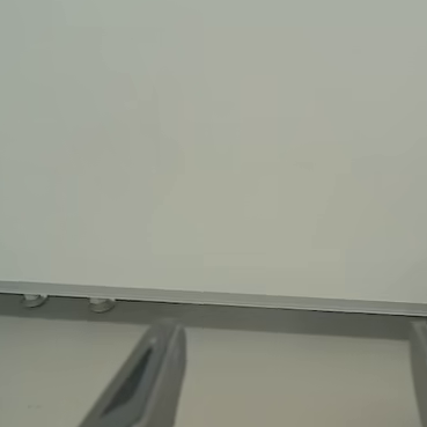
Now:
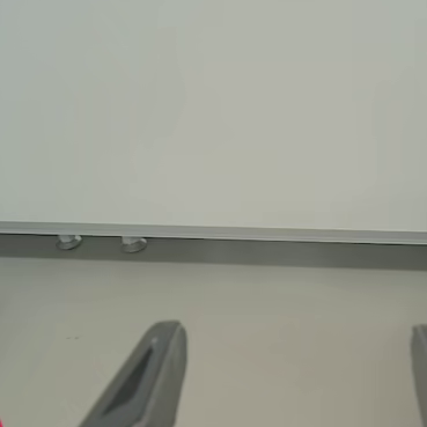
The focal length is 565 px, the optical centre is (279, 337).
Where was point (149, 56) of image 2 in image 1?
[120, 118]
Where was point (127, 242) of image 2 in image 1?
[95, 302]
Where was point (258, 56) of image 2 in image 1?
[232, 122]
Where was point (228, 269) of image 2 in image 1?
[201, 332]
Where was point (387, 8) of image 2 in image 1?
[365, 79]
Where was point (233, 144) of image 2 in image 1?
[206, 208]
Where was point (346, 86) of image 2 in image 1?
[323, 154]
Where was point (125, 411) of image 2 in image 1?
on the gripper
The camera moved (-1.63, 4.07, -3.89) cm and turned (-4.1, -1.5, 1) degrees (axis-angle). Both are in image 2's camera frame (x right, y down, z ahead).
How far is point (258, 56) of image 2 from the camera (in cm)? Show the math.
In image 1: (232, 122)
Lens distortion: small
Corrected for the turn = (232, 122) rotated by (4.1, 1.5, -1) degrees = (241, 76)
Parallax in y = 76 - 56 = 20 px
Pixels from centre = 76 - 337 = -261 px
Depth = (focal length · move down - pixels from centre · move ahead) / parallax = (565 · 4.07 - (-261) · (-3.89)) / 20 = (2299.55 - 1015.29) / 20 = 1284.26 / 20 = 64.2 cm
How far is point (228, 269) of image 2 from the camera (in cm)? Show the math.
In image 1: (201, 332)
Lens distortion: small
Corrected for the turn = (201, 332) rotated by (4.1, 1.5, -1) degrees = (215, 293)
Parallax in y = 293 - 269 = 24 px
Pixels from centre = 293 - 337 = -44 px
Depth = (focal length · move down - pixels from centre · move ahead) / parallax = (565 · 4.07 - (-44) · (-3.89)) / 24 = (2299.55 - 171.16) / 24 = 2128.39 / 24 = 88.7 cm
